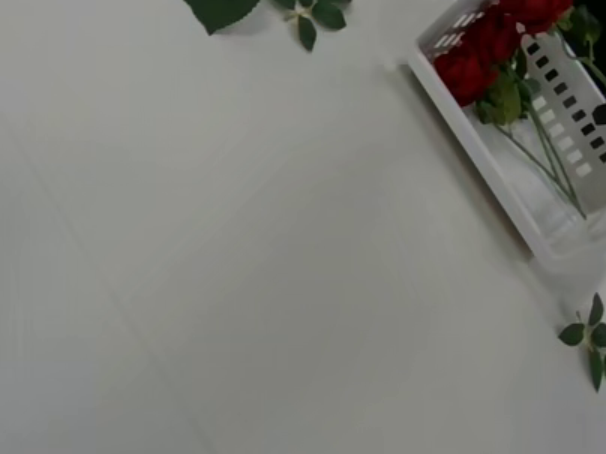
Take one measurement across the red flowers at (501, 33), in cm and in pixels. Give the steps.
Real size ≈ 6.5 cm
Opposite edges: (481, 14), (517, 48)
Size in pixels = sqrt((517 - 481)^2 + (48 - 14)^2) = 50 px
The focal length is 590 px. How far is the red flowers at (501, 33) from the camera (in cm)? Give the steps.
Depth = focal length * real size / size in pixels = 590 * 6.5 / 50 = 76.7 cm
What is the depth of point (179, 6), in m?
0.573
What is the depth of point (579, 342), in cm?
72.2
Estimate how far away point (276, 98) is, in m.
0.596
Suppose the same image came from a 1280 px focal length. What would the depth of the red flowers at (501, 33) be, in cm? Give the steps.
Depth = focal length * real size / size in pixels = 1280 * 6.5 / 50 = 166.4 cm
